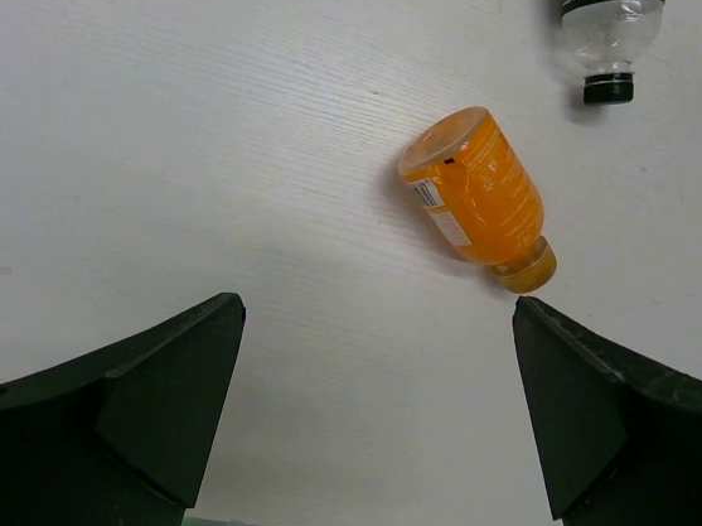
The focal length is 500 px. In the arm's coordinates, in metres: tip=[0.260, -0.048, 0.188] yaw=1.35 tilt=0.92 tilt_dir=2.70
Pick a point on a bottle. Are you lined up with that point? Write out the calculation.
Bottle: pixel (463, 170)
Where the gripper would land if it went straight down: (314, 277)
Offset right in the image: about 0.072 m
Offset up in the image: about 0.059 m
Image right, in the arm's axes = (cos(yaw), sin(yaw)) = (cos(1.35), sin(1.35)) = (0.219, 0.976)
Image up, in the arm's axes = (-sin(yaw), cos(yaw)) = (-0.976, 0.219)
Move = offset right * image right + offset up * image up = 0.072 * (0.219, 0.976) + 0.059 * (-0.976, 0.219) = (-0.042, 0.083) m
Target = tip + move = (0.260, -0.048) + (-0.042, 0.083) = (0.218, 0.035) m
Length of the move = sqrt((-0.042)^2 + 0.083^2) = 0.093 m
Lined up (within 0.02 m)? 0.093 >= 0.02, so no
